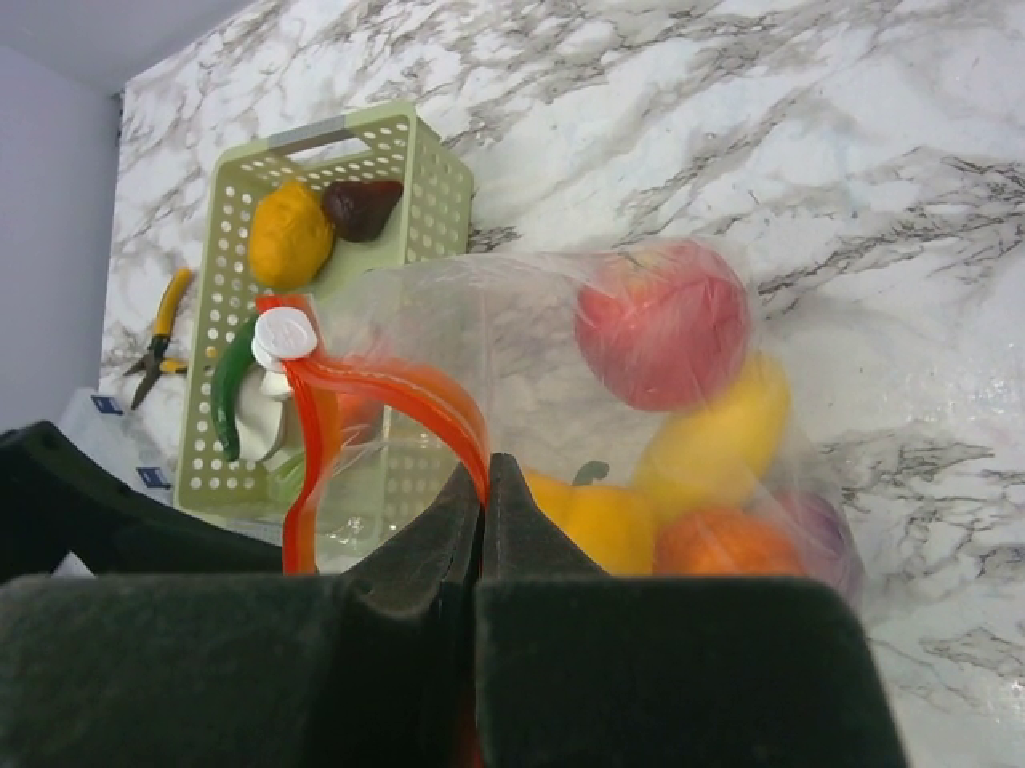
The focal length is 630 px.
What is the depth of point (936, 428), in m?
0.315
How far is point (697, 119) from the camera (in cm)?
39.9
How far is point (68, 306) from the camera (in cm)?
73.7
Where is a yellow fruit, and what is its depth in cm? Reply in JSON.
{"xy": [293, 236], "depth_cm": 49.5}
